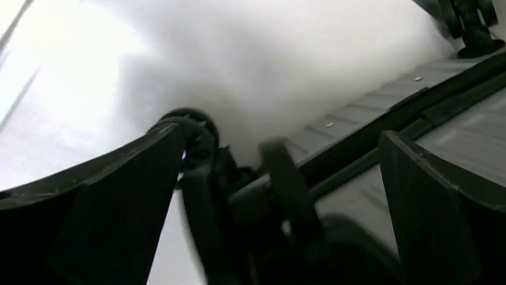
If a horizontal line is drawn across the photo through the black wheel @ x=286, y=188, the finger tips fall above it.
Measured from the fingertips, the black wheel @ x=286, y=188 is 22mm away.
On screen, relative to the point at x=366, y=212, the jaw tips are higher.
